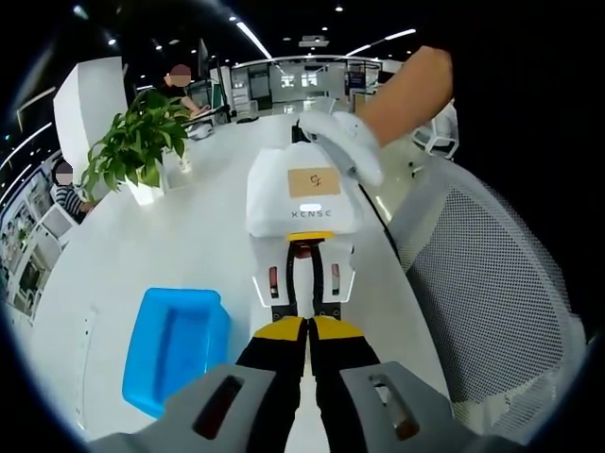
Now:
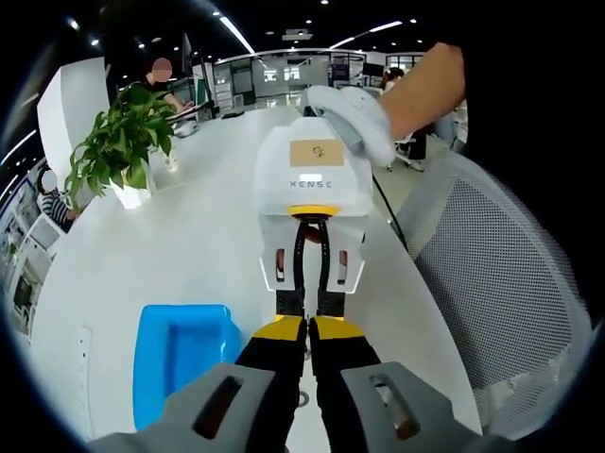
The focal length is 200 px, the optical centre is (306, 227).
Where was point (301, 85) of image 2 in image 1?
[318, 92]
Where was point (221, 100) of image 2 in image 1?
[238, 104]
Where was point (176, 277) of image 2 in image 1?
[180, 268]
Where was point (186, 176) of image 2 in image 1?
[198, 177]
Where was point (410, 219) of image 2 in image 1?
[403, 228]
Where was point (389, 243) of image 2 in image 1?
[381, 252]
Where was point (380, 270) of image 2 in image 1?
[367, 272]
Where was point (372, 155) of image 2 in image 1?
moved
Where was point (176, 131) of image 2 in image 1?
[190, 134]
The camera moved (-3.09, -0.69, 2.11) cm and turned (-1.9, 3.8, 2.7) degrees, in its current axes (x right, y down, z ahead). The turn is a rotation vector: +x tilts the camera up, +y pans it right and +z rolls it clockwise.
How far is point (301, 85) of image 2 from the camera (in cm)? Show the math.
Same point in image 1: (318, 92)
Lens distortion: too large to triangulate
Estimated depth ~ 447.2 cm
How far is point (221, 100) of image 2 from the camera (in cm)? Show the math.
Same point in image 1: (238, 104)
Lens distortion: too large to triangulate
Estimated depth ~ 436.1 cm
